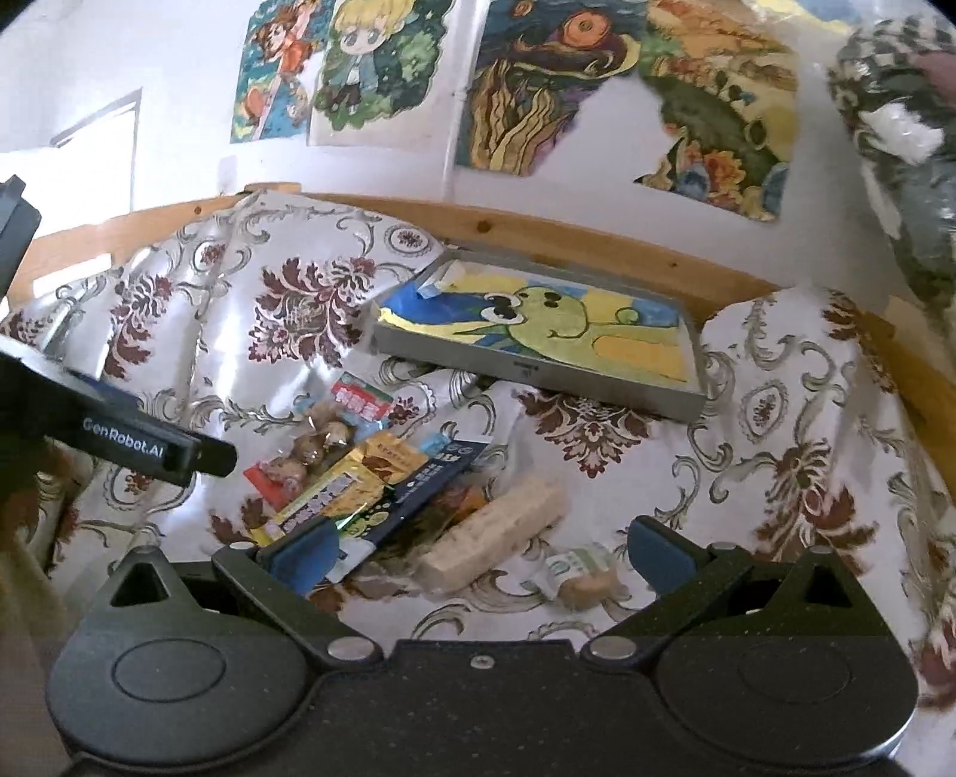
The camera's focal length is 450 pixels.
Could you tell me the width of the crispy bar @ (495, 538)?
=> ~4.1 cm
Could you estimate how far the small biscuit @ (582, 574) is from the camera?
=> ~27.8 cm
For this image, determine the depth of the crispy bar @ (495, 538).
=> ~30.6 cm
